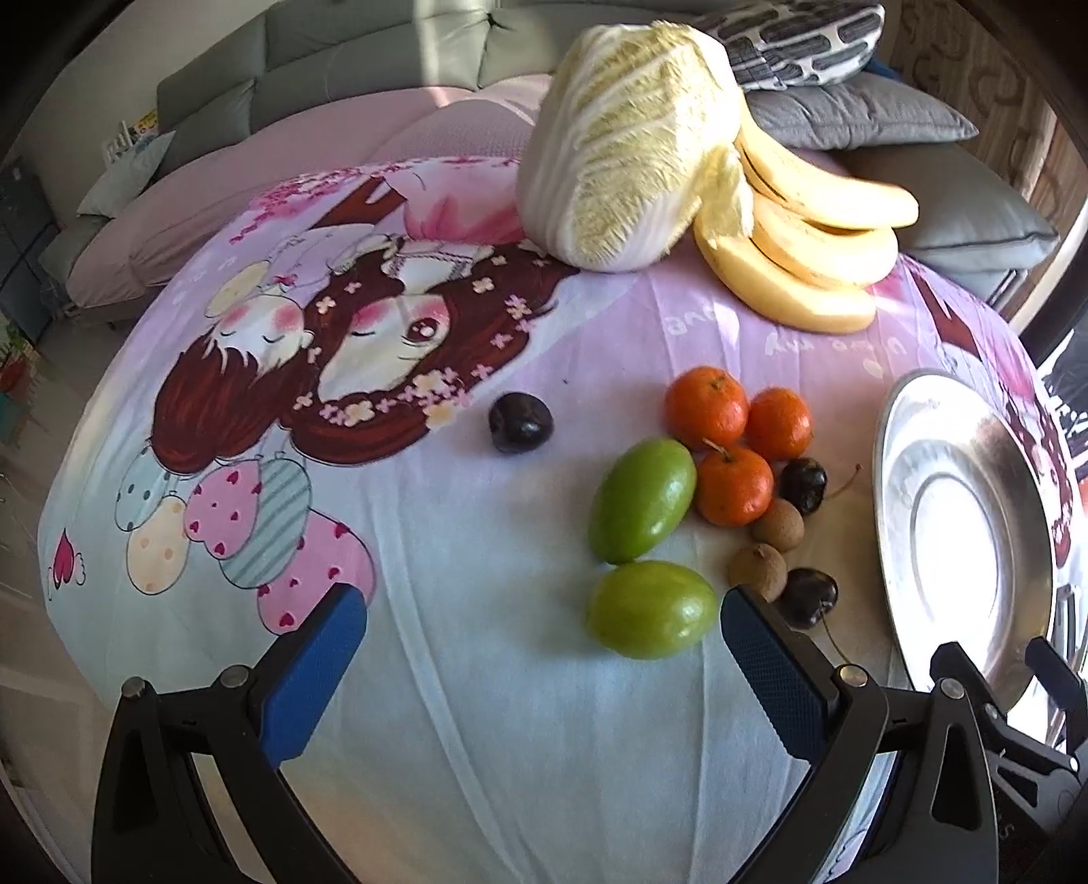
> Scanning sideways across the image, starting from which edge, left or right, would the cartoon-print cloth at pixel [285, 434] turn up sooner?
left
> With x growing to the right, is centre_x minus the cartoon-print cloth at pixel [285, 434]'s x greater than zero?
yes
